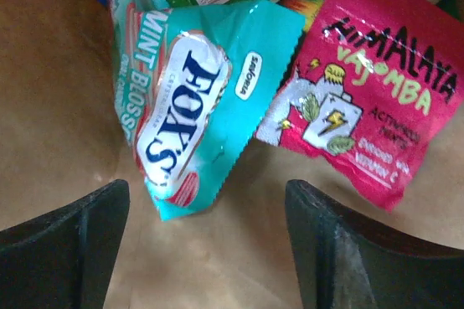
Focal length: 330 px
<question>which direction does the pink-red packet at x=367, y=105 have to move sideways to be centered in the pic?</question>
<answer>Left.</answer>
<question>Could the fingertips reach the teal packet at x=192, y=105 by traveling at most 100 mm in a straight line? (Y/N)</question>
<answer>Y.</answer>
